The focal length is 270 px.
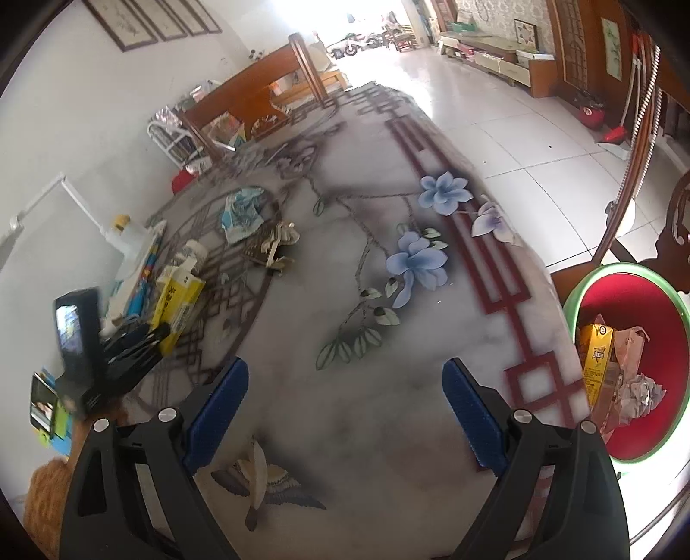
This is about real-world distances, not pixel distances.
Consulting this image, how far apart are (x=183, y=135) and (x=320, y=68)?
7.962 feet

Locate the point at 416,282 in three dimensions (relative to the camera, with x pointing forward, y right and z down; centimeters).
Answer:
(21.5, 5.9, -0.6)

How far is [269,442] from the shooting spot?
0.197m

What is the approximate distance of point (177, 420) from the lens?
0.063 m

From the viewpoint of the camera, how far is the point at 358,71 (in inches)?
113.36

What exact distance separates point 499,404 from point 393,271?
16.5cm

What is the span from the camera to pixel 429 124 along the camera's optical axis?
32.7cm

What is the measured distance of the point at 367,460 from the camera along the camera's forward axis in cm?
16.1

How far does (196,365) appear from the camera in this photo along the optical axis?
27.8 cm

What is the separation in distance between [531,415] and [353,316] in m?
0.170

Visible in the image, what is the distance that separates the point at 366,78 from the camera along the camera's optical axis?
2593 millimetres

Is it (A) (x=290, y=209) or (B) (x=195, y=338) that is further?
(A) (x=290, y=209)

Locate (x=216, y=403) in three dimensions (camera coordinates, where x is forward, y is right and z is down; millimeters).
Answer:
(79, -45, 40)

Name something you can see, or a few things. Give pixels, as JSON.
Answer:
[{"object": "yellow drink carton", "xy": [597, 357]}]

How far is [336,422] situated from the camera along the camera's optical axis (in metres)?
0.185

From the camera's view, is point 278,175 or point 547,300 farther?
point 278,175

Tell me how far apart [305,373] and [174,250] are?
0.441 m
